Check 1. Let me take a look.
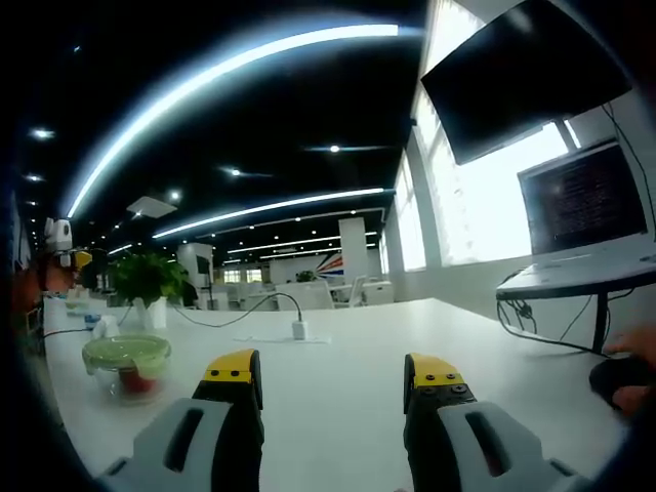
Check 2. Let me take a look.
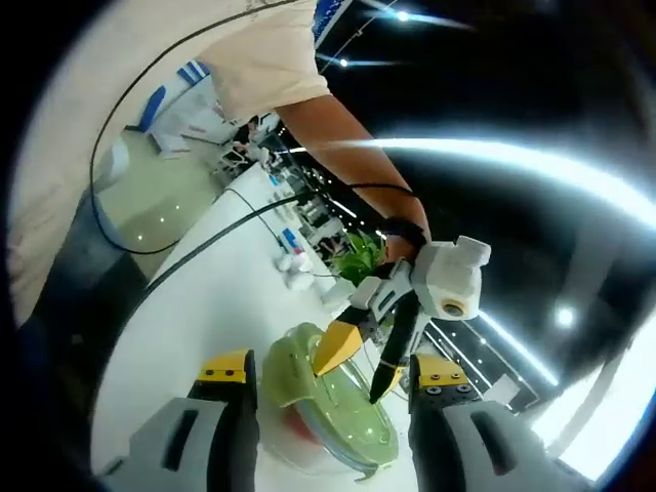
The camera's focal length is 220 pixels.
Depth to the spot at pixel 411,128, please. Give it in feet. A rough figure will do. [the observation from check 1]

8 feet

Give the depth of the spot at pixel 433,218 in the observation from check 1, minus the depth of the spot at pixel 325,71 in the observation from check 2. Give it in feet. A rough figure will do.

-3 feet

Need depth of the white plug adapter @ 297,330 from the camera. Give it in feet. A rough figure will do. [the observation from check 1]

2 feet

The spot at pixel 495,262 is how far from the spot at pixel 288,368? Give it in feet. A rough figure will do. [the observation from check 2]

12 feet

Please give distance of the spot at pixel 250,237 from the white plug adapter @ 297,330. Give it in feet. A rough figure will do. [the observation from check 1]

17 feet

